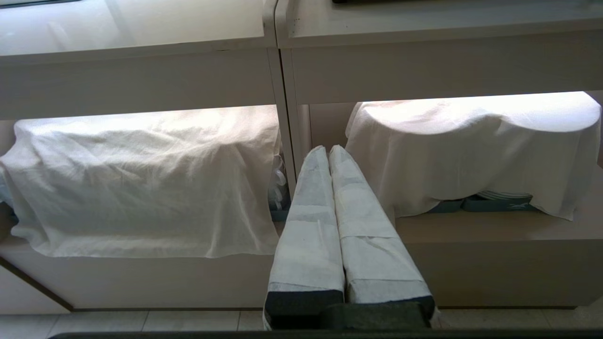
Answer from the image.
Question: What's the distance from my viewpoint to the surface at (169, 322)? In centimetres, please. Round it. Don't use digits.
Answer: one hundred five centimetres

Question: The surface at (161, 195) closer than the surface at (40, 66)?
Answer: no

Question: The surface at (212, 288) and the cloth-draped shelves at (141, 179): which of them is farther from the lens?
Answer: the surface at (212, 288)

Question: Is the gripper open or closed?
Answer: Closed or nearly closed

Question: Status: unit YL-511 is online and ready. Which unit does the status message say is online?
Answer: The unit that is online is YL-511.

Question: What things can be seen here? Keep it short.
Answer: Shelves, white cloths, gripper fingers, floor

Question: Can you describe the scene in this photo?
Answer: Two pale shelf compartments stand side by side, each with a white cloth hanging over what is inside. A gripper with two long, pale, tape-wrapped fingers points towards them from the bottom of the view. A strip of light-coloured floor shows below the shelves.

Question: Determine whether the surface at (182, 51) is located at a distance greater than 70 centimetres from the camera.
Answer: no

